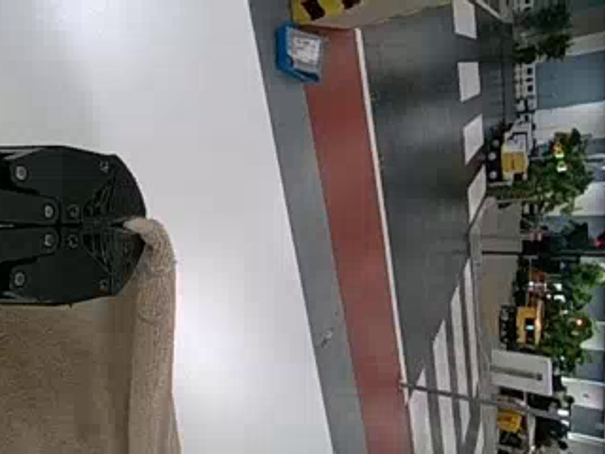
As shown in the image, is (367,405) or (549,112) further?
(549,112)

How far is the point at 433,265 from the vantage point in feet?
15.124

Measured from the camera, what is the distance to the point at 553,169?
8306mm

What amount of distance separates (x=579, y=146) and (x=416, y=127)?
7150 millimetres

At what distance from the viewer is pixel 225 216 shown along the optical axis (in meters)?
0.483

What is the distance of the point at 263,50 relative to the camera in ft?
6.227

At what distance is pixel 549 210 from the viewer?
26.569 feet

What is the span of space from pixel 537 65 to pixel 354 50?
1320.8 cm

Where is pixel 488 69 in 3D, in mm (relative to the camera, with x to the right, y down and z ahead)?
(3941, -3356, 8833)

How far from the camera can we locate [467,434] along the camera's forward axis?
19.928ft

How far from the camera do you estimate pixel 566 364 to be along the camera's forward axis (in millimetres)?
9443

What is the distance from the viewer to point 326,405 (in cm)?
237.0

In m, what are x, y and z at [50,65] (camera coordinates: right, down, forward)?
(-0.204, -0.131, 0.318)

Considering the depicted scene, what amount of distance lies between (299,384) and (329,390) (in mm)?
1954

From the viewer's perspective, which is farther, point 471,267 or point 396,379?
point 471,267

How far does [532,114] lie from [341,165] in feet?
44.731

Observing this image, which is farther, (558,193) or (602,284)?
(602,284)
